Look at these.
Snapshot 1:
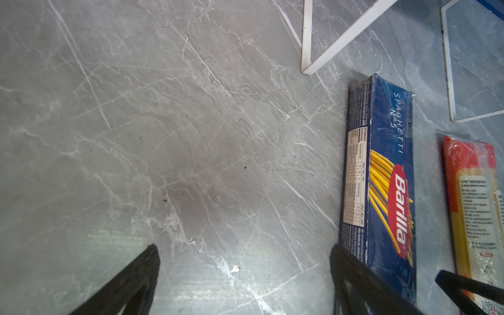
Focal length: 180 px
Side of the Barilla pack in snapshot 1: right.
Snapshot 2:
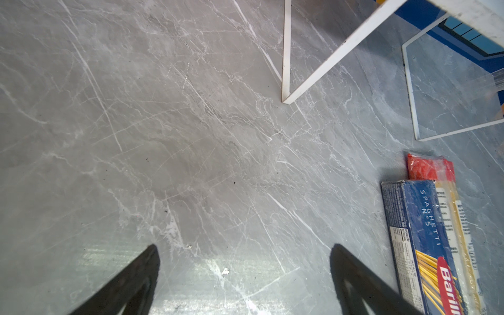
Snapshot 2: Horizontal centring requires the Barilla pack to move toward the left.
